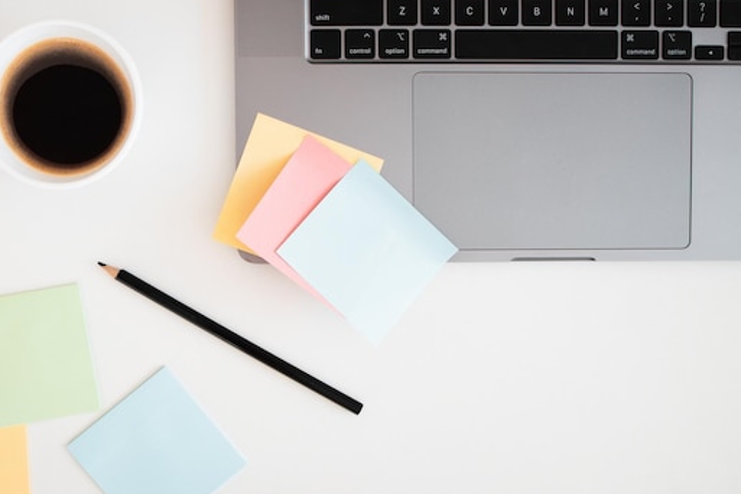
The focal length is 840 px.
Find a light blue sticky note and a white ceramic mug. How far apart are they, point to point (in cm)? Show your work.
Light blue sticky note: at (367, 252), depth ≈ 48.2 cm
White ceramic mug: at (20, 80), depth ≈ 44.6 cm
Offset in the image plane ≈ 20.8 cm
Depth offset = 48.2 - 44.6 = 3.6 cm
Straight-line distance = sqrt(offset in the image plane^2 + depth offset^2) = sqrt(20.8^2 + 3.6^2) = 21.1 cm
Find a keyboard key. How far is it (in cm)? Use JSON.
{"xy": [536, 45], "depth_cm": 47.3}
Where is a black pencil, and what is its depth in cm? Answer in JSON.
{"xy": [231, 338], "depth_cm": 48.8}
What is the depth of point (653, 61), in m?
0.477
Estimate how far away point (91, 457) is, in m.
0.491
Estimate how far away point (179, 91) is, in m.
0.487
